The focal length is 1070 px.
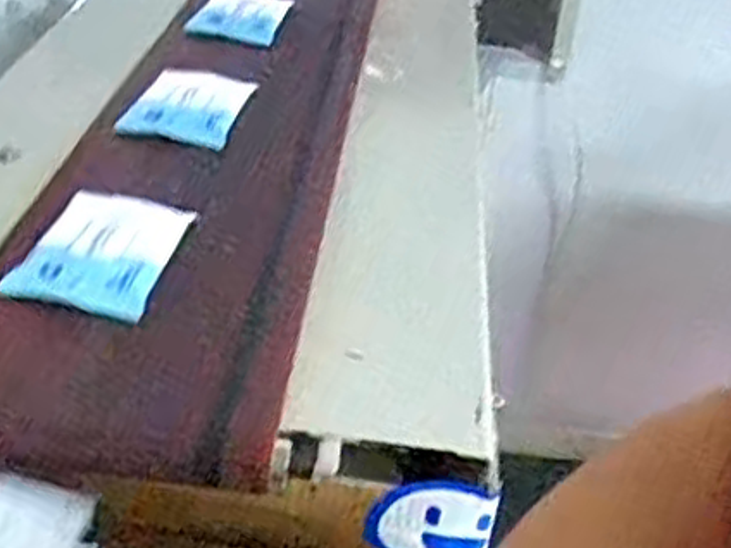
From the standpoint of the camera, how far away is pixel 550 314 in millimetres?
1978

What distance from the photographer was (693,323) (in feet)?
6.441

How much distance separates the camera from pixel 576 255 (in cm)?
192.7

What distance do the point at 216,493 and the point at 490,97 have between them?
1.275m

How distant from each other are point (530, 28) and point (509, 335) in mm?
698

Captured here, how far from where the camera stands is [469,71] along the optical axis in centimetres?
175.4

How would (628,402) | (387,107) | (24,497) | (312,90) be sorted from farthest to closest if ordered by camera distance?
(628,402)
(387,107)
(312,90)
(24,497)

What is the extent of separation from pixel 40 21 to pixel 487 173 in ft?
2.515

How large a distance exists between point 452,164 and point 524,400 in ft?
1.701

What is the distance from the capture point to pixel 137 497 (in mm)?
605

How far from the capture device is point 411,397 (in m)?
0.606

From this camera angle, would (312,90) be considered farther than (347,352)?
Yes

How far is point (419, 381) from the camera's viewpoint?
2.015 feet

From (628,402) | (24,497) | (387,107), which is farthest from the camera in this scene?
(628,402)

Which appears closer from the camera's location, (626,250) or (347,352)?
(347,352)

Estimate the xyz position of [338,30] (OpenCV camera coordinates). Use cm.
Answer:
(-3.6, -33.3, 147.3)

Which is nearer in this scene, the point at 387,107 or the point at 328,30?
the point at 328,30

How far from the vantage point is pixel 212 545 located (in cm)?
61.9

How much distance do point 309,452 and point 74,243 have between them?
23.1cm

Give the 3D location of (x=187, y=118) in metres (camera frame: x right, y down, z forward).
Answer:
(-0.154, -0.135, 0.929)

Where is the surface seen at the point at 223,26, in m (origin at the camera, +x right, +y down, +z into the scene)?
(-0.153, -0.265, 1.158)

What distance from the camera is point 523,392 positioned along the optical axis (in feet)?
6.737

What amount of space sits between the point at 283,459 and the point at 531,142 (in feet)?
4.322
